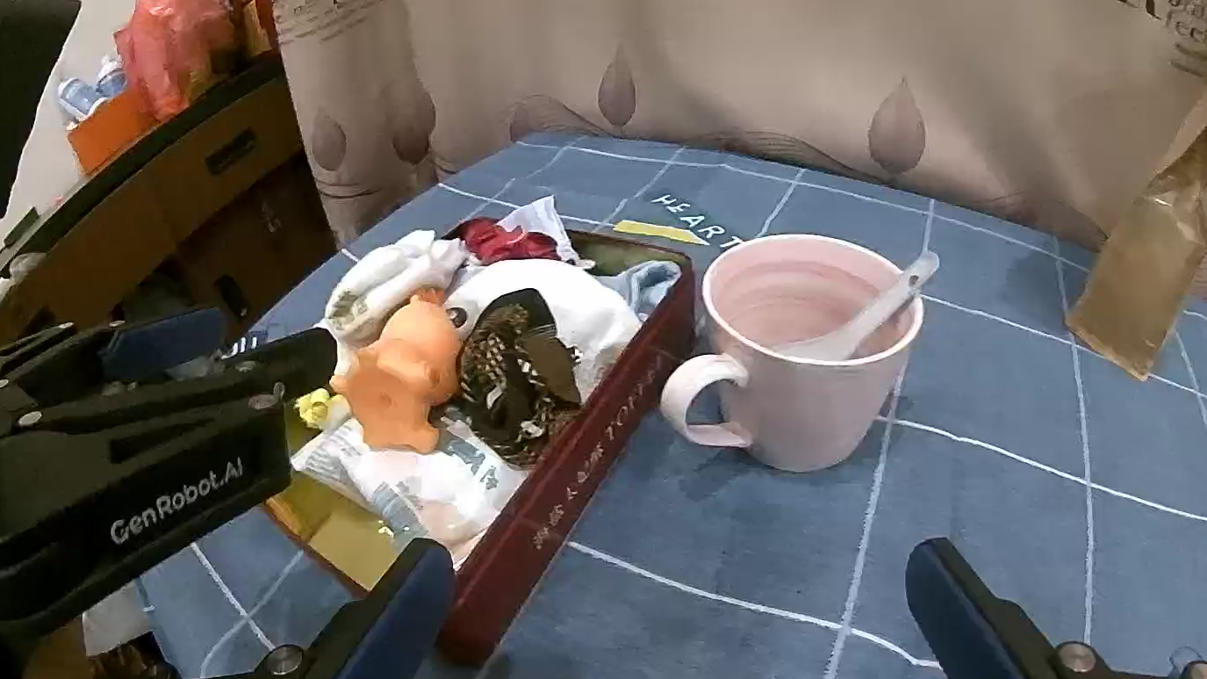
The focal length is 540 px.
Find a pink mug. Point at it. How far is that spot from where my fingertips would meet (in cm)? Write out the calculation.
Where the fingertips would meet: pixel (685, 534), depth ≈ 12.9 cm
Pink mug: pixel (805, 386), depth ≈ 20.2 cm
Ahead = object depth - fingertip depth = 20.2 - 12.9 = 7.3 cm
Right of the fingertips ≈ 4.6 cm
Down from the fingertips ≈ -3.6 cm
Total distance = √(ahead² + right² + down²) = √(7.3² + 4.6² + (-3.6)²) = 9.3 cm
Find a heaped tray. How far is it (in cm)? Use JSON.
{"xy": [578, 456], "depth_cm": 21.8}
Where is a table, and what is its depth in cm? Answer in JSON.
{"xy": [769, 668], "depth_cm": 18.1}
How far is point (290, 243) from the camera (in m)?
0.718
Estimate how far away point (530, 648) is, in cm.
19.2
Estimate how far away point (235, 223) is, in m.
0.605
